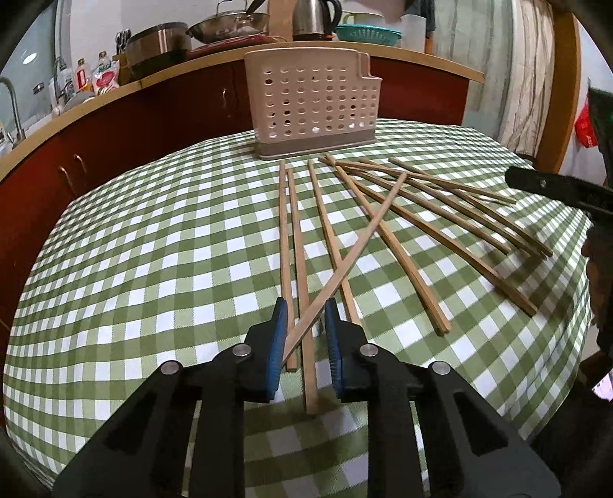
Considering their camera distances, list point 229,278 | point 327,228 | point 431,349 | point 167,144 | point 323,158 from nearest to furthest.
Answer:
point 431,349
point 229,278
point 327,228
point 323,158
point 167,144

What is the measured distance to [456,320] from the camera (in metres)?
0.13

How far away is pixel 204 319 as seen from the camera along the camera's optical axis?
136 millimetres

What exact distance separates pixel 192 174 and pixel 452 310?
0.33 m

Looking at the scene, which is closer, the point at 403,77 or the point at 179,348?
the point at 179,348

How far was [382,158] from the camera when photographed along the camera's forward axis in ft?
0.97

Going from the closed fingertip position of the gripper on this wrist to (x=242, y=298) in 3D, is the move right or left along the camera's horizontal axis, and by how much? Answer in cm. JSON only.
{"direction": "left", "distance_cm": 4.2}

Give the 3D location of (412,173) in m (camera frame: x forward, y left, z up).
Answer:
(0.255, -0.127, 0.089)

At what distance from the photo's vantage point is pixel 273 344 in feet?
0.26

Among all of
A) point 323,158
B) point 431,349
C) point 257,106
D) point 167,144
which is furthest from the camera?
point 167,144

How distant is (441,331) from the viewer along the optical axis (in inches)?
4.76

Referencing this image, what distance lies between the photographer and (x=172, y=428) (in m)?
0.04

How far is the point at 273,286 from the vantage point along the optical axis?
15.5 centimetres

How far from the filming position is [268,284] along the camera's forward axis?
156 millimetres

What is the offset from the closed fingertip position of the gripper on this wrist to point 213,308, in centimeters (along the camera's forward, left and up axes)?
(1.2, 6.0, -0.5)

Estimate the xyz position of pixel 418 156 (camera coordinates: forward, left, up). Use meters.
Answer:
(0.309, -0.168, 0.137)

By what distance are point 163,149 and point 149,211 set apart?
69.8 cm

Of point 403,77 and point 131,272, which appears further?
point 403,77

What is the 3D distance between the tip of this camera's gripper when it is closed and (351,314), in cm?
2.8

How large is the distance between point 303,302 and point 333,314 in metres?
0.04

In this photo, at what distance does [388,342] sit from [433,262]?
0.08m

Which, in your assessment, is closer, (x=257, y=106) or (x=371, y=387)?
(x=371, y=387)

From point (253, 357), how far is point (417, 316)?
107 mm

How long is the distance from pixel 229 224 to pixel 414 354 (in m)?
0.18

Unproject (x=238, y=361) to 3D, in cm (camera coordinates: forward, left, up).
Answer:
(7.0, 2.3, -3.8)

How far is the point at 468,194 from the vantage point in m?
0.23

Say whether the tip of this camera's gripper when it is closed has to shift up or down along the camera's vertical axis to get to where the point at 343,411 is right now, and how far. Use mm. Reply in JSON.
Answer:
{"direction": "down", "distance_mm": 48}
